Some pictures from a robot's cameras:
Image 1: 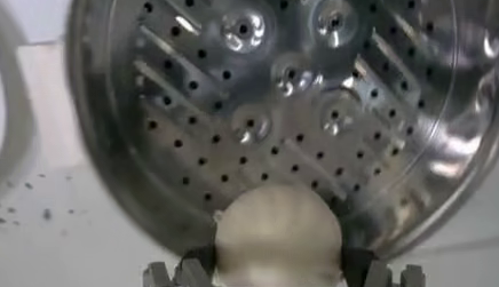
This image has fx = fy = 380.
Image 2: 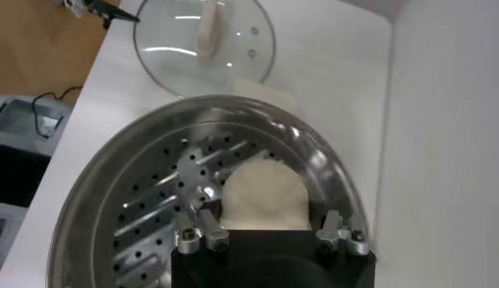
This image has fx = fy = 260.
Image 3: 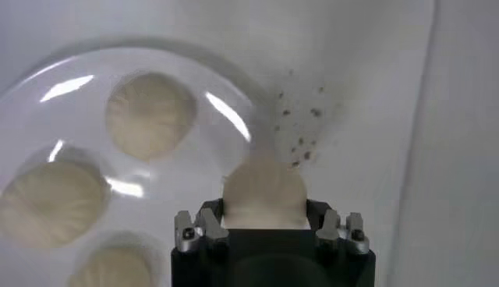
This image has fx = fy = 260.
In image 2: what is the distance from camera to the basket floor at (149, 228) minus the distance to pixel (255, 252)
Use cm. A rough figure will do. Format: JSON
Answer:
{"result_cm": 15}
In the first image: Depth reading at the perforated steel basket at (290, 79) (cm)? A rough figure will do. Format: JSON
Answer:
{"result_cm": 30}
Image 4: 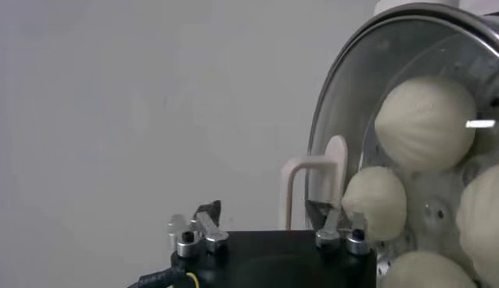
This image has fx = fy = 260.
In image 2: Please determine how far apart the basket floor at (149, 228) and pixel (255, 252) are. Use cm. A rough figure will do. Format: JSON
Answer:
{"result_cm": 20}
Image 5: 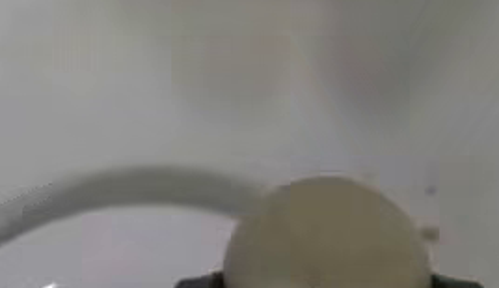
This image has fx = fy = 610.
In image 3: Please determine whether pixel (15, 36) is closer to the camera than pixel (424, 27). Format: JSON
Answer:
{"result": true}
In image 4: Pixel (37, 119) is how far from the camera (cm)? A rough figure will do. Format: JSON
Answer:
{"result_cm": 53}
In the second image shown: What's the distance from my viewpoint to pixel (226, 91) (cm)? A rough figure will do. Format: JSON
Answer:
{"result_cm": 51}
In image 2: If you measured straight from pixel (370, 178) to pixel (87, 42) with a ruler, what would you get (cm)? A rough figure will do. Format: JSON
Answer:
{"result_cm": 144}
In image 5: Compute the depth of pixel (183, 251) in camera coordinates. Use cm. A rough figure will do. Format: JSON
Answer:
{"result_cm": 39}
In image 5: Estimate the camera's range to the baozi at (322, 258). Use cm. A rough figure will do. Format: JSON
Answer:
{"result_cm": 21}
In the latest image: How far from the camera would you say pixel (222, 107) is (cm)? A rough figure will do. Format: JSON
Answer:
{"result_cm": 42}
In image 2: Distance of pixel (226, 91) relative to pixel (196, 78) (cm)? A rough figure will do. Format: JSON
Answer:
{"result_cm": 6}
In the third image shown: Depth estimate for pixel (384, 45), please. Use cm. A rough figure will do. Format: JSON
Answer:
{"result_cm": 38}
